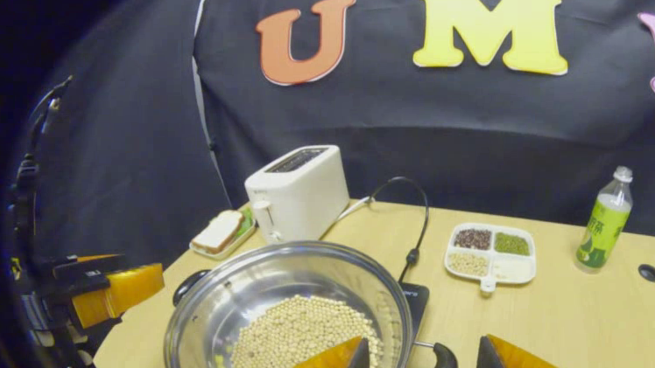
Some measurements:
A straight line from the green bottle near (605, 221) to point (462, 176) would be 39.4 cm long.
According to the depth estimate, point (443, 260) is 43.6 cm from the camera.
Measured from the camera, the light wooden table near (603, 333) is 18.6 cm away.
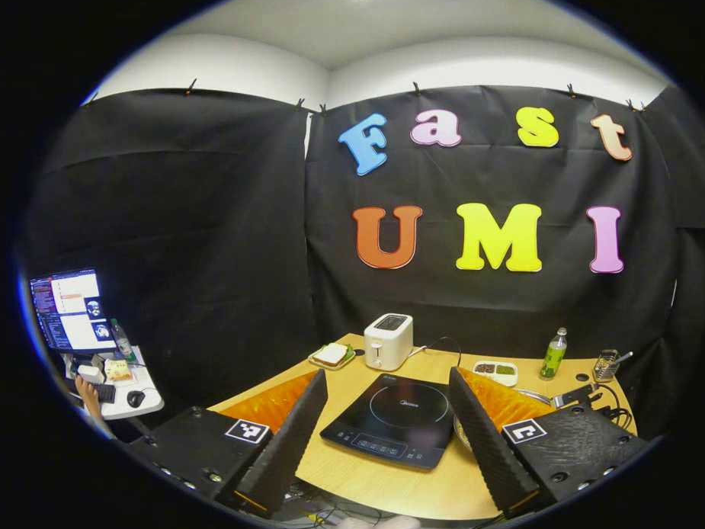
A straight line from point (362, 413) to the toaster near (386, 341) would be 28.6 cm long.
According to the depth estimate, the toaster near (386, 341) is 71.1 cm from the camera.
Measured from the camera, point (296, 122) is 105.8 cm away.
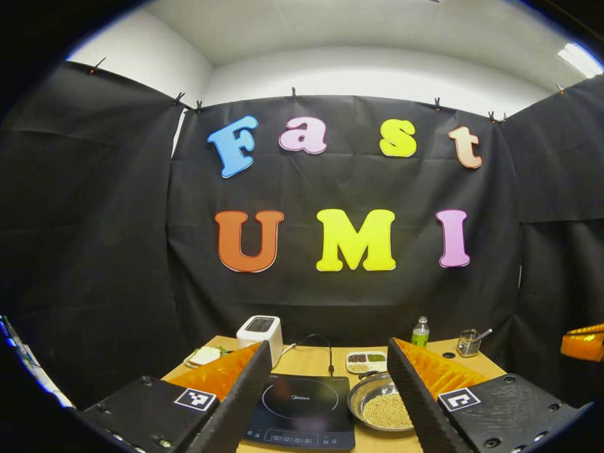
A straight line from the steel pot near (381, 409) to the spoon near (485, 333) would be 52.5 cm long.
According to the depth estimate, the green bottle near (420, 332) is 60.3 cm from the camera.
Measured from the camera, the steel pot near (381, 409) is 33.1 cm away.
